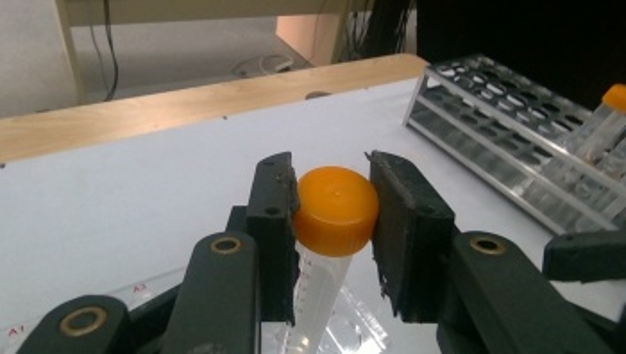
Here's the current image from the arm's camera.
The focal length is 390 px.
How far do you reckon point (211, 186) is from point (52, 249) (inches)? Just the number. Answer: 4.9
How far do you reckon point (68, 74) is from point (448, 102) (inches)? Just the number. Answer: 70.2
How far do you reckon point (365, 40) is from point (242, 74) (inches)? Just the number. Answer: 25.8
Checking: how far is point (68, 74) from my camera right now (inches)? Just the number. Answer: 65.3
